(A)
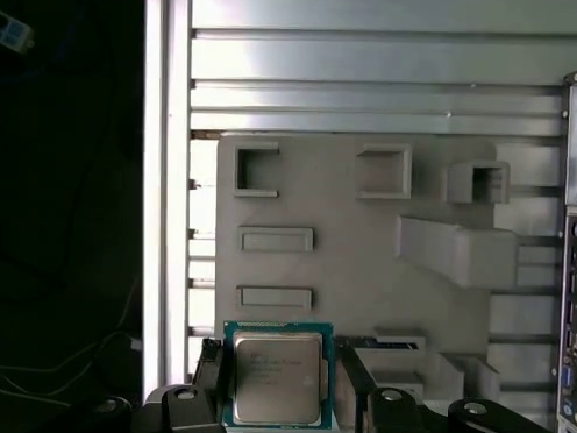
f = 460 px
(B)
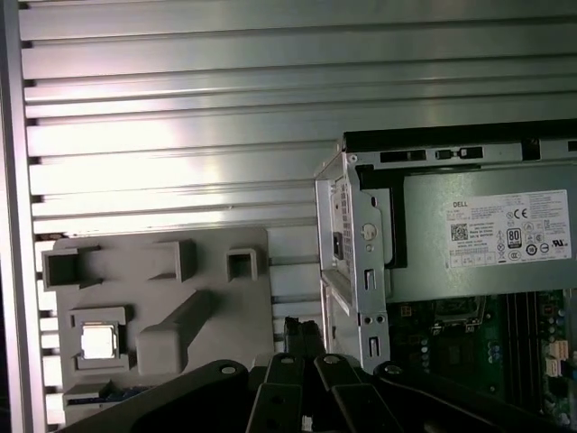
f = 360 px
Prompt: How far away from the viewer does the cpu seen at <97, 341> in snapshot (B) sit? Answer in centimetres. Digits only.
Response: 34.9

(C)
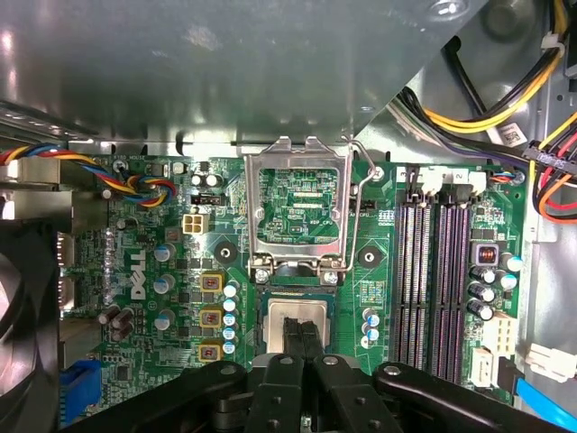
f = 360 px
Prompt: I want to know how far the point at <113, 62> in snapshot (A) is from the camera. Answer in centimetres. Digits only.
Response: 116.7

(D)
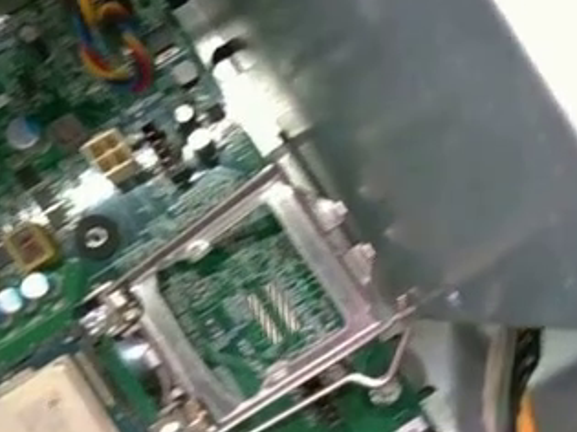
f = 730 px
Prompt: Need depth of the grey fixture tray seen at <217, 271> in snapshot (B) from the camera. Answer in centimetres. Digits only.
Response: 36.4

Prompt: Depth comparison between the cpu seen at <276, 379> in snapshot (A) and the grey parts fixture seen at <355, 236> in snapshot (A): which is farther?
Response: grey parts fixture

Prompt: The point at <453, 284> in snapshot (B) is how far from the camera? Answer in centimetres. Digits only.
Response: 21.6

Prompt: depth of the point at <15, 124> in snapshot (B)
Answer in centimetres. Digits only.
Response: 36.5

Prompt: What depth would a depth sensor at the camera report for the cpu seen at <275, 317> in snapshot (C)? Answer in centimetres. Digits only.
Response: 18.1

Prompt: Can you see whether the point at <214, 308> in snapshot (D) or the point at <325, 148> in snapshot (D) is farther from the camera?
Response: point at <214, 308> in snapshot (D)

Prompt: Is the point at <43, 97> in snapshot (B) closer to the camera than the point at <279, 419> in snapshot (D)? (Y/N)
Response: N

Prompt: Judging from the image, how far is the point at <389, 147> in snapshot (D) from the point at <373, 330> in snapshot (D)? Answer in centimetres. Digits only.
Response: 6.8

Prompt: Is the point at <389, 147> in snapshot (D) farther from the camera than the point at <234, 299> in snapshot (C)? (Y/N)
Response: N

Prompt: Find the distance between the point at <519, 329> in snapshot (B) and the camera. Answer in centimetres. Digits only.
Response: 35.7

